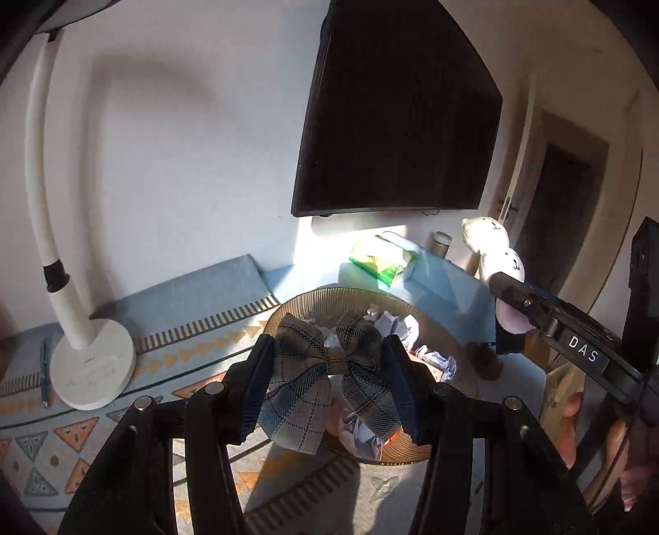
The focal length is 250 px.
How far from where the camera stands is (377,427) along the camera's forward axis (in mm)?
111

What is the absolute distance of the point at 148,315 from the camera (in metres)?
0.33

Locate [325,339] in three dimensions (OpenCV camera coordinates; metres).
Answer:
(-0.001, 0.036, 0.137)

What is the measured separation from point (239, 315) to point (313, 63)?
448mm

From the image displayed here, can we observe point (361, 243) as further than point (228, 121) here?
Yes

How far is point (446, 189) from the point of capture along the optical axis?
645mm

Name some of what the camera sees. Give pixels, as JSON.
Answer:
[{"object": "basket", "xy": [286, 308]}]

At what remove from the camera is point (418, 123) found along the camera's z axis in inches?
16.65

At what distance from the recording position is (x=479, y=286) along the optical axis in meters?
0.48

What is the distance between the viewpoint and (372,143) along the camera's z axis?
1.225ft

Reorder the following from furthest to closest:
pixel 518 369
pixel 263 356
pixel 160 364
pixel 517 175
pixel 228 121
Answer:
pixel 517 175
pixel 518 369
pixel 228 121
pixel 160 364
pixel 263 356

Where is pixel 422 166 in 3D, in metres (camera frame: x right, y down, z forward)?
(0.219, -0.246, 0.509)

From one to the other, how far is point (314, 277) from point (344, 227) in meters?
0.15

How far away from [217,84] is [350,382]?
1.277 feet

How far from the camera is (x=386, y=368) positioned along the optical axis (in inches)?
4.24

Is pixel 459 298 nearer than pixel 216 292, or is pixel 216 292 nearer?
pixel 216 292

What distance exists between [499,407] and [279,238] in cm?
46.9

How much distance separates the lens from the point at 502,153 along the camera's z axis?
124.2 centimetres
